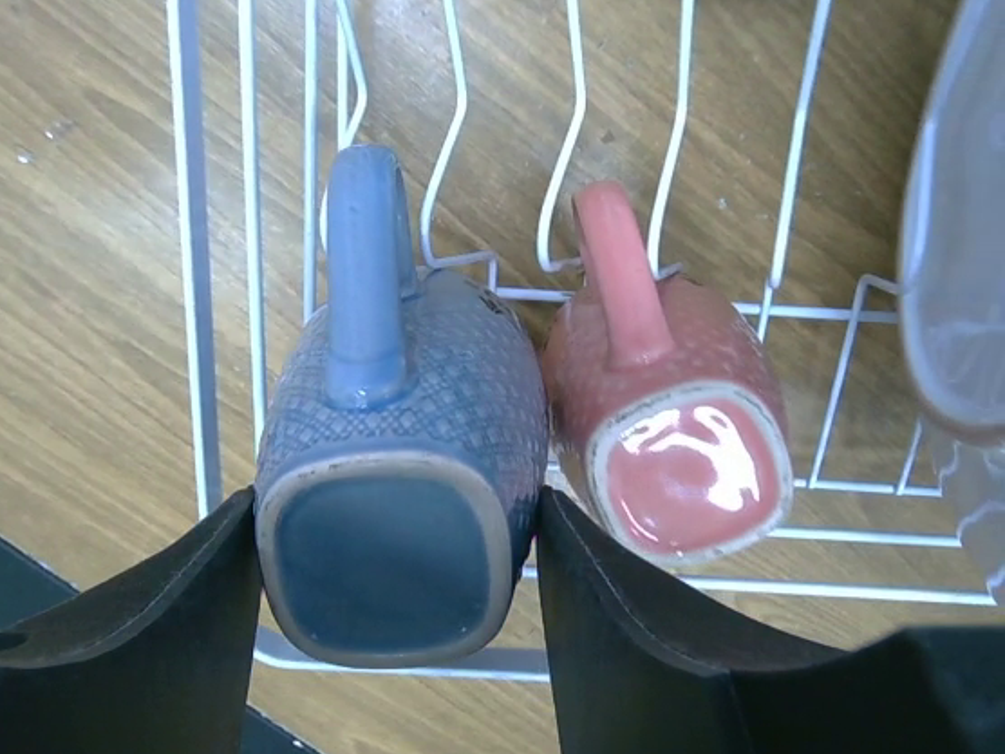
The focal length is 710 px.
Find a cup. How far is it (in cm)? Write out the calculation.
Position in the image: (657, 373)
Edges: (632, 208), (692, 563)
Size in pixels = √((692 - 632)² + (563 - 208)²) = 360 px
Physical size ≈ 8.7 cm
Depth = focal length × physical size / size in pixels = 710 × 8.7 / 360 = 17.2 cm
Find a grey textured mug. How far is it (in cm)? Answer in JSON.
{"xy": [403, 454], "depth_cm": 11.1}
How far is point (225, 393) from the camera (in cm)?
27.8
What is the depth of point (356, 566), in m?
0.12
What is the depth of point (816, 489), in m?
0.28
